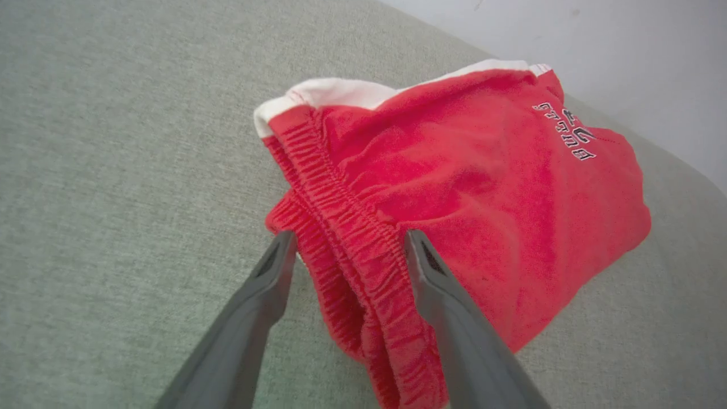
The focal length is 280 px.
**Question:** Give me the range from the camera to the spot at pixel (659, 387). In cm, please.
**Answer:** 16.2 cm from the camera.

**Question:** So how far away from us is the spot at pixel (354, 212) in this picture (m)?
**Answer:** Maybe 0.112 m.

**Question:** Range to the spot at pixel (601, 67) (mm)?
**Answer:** Estimated at 424 mm.

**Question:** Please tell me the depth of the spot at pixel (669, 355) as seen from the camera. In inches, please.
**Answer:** It's 6.8 in away.

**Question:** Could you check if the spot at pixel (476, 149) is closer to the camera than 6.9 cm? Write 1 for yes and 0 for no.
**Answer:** 0

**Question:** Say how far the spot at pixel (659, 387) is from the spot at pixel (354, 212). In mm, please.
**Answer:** My estimate is 227 mm.

